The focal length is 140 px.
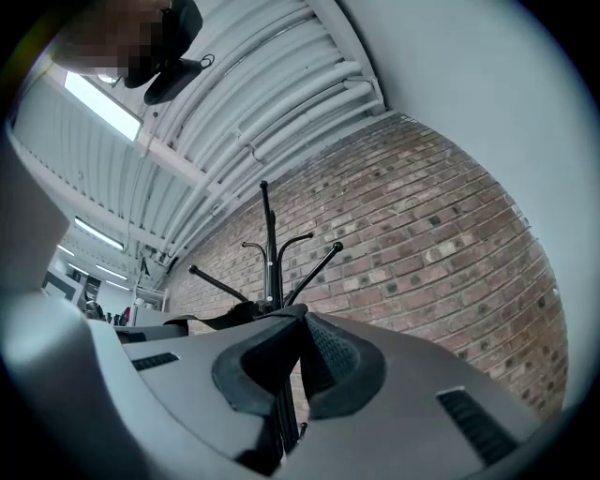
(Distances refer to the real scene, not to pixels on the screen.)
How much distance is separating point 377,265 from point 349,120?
1.17 meters

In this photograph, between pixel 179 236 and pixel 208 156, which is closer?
pixel 208 156

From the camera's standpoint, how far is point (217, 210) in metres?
1.35

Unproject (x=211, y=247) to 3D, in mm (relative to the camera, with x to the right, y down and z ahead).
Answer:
(-1026, 59, 1431)

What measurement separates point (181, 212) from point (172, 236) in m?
0.62

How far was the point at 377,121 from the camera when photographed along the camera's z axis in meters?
0.82

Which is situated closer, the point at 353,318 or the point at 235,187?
the point at 353,318

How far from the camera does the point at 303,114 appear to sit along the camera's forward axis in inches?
30.70

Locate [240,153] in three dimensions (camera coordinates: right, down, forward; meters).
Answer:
(-0.515, -0.735, 1.006)

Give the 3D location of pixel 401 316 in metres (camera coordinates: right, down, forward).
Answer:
(0.319, 0.240, 0.369)

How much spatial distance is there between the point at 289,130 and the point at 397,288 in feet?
3.64

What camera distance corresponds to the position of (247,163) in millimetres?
1008

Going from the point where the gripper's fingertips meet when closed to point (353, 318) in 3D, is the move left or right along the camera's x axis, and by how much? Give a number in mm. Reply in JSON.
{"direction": "right", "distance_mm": 189}

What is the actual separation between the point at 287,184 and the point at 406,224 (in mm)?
877

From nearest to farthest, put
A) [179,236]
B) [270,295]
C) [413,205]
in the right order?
1. [270,295]
2. [413,205]
3. [179,236]

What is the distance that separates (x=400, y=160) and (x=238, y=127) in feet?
4.46

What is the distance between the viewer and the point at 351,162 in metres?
0.78

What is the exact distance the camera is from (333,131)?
966 mm

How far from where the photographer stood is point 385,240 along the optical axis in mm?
501

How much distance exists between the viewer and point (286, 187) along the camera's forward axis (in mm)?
1055

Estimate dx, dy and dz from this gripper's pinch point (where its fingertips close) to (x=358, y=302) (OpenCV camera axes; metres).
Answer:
(0.208, 0.165, 0.359)

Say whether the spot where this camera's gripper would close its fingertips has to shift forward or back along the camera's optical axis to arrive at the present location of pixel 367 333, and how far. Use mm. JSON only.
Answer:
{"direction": "back", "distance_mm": 40}

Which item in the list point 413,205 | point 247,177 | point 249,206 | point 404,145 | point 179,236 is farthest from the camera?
point 179,236

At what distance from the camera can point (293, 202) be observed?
0.91 meters

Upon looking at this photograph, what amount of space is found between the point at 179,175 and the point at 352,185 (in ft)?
5.46

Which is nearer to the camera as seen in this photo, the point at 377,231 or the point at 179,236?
the point at 377,231

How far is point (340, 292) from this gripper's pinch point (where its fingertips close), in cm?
46.1
